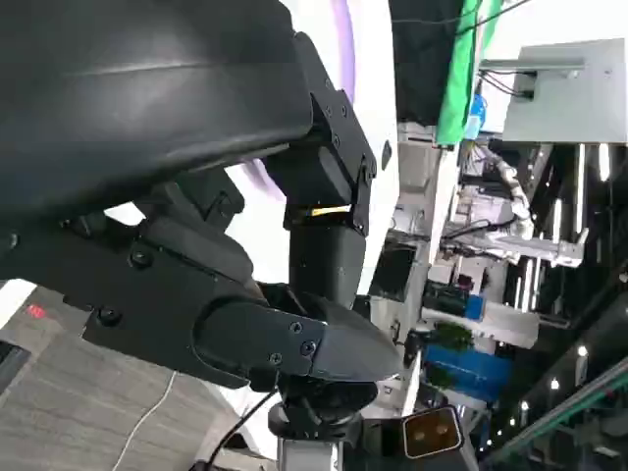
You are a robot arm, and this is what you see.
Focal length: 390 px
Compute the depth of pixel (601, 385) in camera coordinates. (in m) 3.28 metres
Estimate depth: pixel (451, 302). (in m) 4.90 metres
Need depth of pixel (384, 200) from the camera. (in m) 0.76 metres
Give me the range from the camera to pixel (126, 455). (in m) 1.42 metres
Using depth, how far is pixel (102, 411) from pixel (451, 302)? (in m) 4.36 metres
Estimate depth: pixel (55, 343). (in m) 1.08 metres
